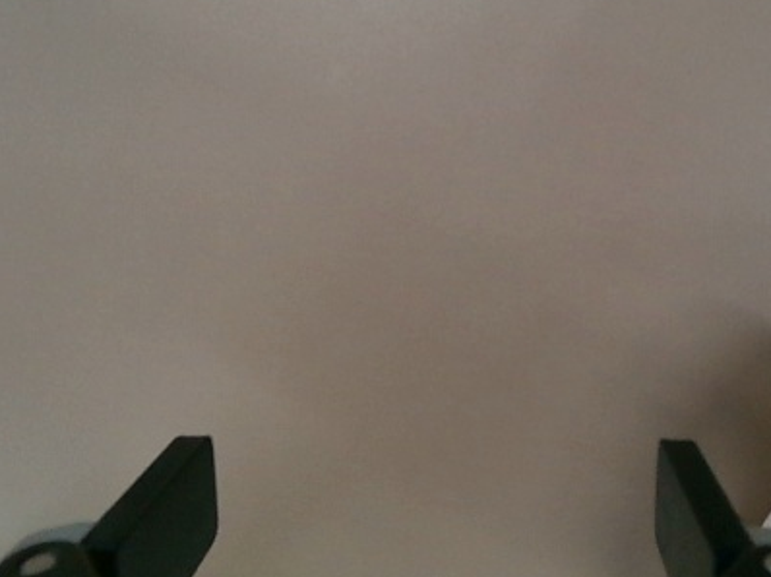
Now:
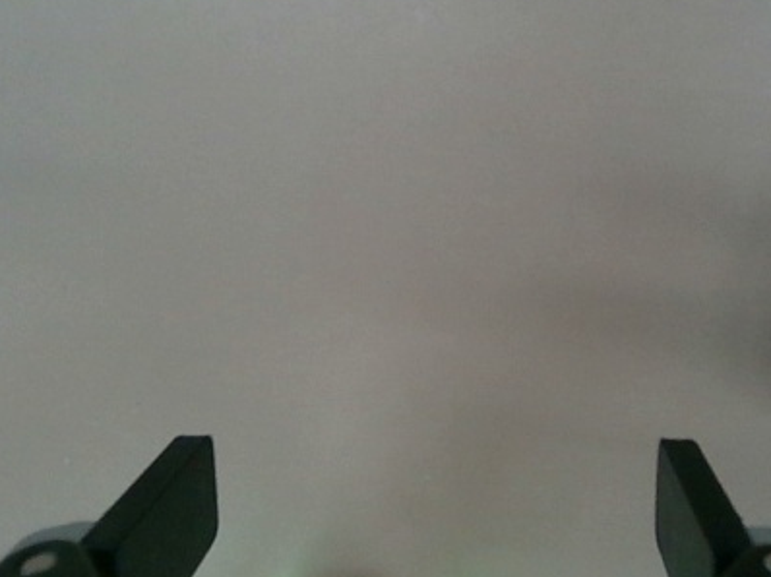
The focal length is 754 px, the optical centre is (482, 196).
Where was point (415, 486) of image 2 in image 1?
hidden
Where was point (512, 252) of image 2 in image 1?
[363, 333]
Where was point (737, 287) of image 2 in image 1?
[580, 440]
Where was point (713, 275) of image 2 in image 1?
[559, 421]
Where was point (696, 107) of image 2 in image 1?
[587, 246]
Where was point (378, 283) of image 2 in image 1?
[223, 321]
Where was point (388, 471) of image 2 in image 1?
hidden
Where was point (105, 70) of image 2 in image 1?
[18, 29]
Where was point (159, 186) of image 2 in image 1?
[39, 159]
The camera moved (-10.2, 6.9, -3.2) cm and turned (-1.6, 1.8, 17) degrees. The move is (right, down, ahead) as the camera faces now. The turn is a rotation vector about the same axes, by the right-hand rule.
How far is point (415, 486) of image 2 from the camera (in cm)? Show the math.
Same point in image 1: hidden, so can't triangulate
Depth ≈ 65.8 cm
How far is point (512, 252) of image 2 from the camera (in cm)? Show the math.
Same point in image 1: (363, 333)
Lens distortion: small
Without the rotation = (363, 333) rotated by (1.6, -1.8, -17) degrees = (382, 344)
Disparity in x = 382 − 512 = -130 px
Pixels from centre = 382 − 482 = -100 px
Depth = (focal length × move right − pixels from centre × move ahead) ÷ disparity = (754 × (-10.2) − (-100) × (-3.2)) ÷ (-130) = (-7690.8 − 320) ÷ (-130) = -8010.8 ÷ (-130) = 61.6 cm
